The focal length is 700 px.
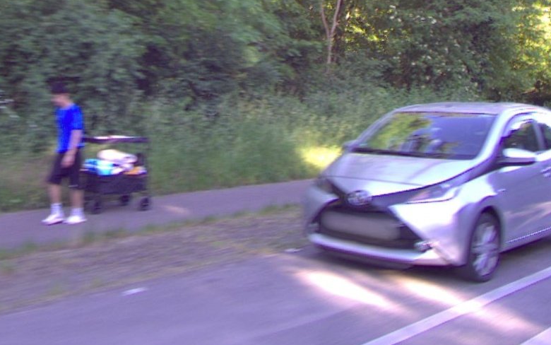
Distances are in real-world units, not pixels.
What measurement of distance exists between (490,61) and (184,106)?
15.7 m

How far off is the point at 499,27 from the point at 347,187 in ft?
73.5

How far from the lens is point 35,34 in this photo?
10870 mm

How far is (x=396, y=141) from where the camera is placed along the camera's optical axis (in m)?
7.06

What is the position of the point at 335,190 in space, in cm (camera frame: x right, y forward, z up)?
(51, 664, -15)

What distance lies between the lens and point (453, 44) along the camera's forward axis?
2491 cm

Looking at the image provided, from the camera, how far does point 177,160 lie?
1153 centimetres

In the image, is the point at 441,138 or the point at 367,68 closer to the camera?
the point at 441,138

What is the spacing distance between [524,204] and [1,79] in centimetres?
780

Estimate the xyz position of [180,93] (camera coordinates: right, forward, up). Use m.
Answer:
(-1.86, 13.74, 1.49)

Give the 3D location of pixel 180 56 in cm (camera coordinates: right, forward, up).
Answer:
(-188, 1379, 220)

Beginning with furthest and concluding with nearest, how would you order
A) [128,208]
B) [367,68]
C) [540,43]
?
[540,43] → [367,68] → [128,208]

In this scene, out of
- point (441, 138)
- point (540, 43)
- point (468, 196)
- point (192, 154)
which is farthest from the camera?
point (540, 43)

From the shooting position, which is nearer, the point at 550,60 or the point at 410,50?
the point at 410,50

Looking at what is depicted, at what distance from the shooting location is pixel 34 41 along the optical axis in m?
11.0

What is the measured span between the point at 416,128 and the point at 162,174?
511 cm

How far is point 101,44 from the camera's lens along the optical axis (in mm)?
11176

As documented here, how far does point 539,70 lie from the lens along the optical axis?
117ft

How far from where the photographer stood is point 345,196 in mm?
6538

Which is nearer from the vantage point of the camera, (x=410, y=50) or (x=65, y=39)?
(x=65, y=39)

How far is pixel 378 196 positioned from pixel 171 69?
8585 millimetres

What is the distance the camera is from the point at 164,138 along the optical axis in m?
11.5

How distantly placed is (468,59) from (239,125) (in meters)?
14.8
